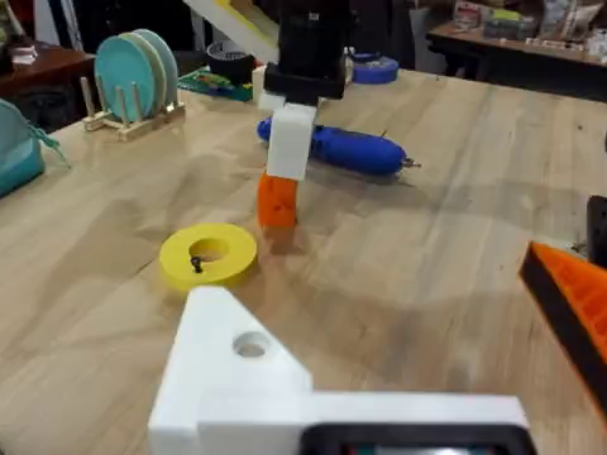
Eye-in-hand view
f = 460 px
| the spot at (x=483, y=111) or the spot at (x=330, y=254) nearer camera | The spot at (x=330, y=254) |
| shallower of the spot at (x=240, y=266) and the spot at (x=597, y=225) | The spot at (x=240, y=266) |
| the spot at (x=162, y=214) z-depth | 19.8 inches |
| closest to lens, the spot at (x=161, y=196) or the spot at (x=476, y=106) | The spot at (x=161, y=196) |
